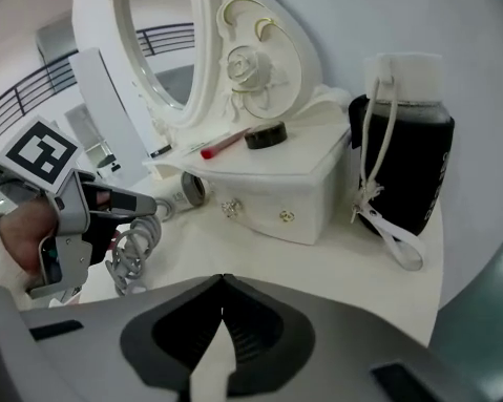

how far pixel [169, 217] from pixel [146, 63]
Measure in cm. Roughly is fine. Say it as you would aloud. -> Fifty-seven centimetres
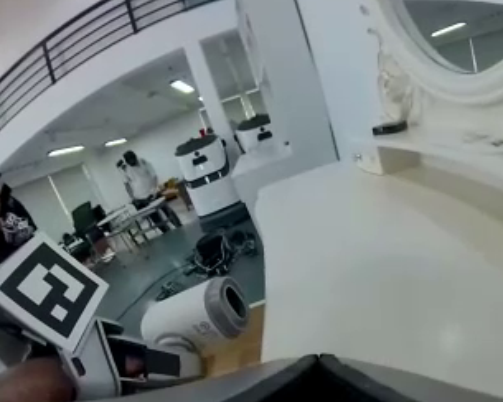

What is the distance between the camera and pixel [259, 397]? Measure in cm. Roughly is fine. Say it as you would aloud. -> Seven centimetres
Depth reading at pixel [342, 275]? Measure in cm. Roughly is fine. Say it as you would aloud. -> Twenty-seven centimetres
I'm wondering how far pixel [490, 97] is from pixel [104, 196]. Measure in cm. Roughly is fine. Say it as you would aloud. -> Five hundred thirty-three centimetres
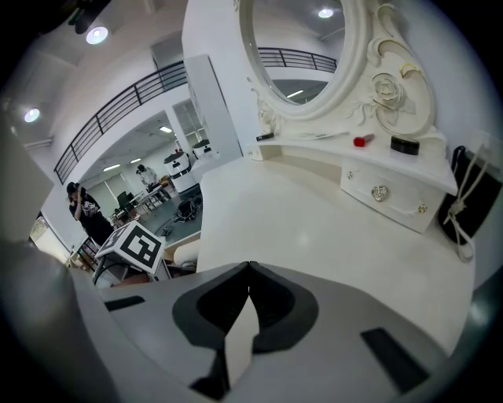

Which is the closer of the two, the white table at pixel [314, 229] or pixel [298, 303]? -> Pixel [298, 303]
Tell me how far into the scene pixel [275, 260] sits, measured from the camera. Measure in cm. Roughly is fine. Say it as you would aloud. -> Fifteen centimetres
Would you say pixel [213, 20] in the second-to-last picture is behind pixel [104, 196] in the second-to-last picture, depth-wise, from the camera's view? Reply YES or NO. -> NO
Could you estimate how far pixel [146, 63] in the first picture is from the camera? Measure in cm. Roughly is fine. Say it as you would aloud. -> Thirty-seven centimetres
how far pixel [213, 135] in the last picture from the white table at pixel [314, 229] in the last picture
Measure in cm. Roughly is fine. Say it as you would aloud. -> One hundred twenty-eight centimetres
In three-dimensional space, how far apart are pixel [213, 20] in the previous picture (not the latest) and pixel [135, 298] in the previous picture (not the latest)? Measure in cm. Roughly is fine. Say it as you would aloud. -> Three hundred thirty-seven centimetres
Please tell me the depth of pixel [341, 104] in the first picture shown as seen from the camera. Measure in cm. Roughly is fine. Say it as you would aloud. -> Fifteen centimetres
